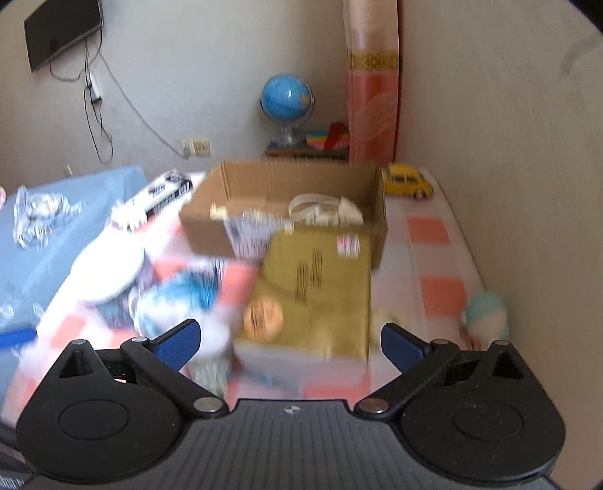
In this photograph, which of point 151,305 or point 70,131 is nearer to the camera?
point 151,305

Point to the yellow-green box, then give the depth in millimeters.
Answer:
[320, 294], 212 millimeters

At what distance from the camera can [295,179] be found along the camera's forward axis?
380 mm

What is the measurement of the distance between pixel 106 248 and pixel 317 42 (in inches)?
44.10

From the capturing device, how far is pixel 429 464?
1.45 inches

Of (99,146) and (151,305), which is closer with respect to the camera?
(151,305)

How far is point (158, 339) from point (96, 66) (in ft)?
5.55

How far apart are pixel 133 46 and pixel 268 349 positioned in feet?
4.97

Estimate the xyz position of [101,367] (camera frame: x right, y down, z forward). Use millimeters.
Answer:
(-58, 33, 65)

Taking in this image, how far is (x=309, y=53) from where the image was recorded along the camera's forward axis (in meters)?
0.94

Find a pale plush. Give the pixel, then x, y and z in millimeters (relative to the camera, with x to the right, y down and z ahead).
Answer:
(486, 317), at (172, 52, 204)

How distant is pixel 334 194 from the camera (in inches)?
15.08

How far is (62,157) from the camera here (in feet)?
4.42

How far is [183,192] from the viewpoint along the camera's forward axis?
46.9cm

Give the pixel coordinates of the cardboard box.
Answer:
(282, 211)

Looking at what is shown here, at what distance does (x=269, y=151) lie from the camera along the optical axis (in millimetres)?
1043

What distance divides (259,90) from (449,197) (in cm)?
101.9

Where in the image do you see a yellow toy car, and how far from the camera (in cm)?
[407, 181], 39.2 cm

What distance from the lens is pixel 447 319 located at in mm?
247

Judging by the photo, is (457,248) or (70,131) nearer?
(457,248)

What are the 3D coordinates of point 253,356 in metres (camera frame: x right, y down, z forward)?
(-0.030, 0.070, 0.191)
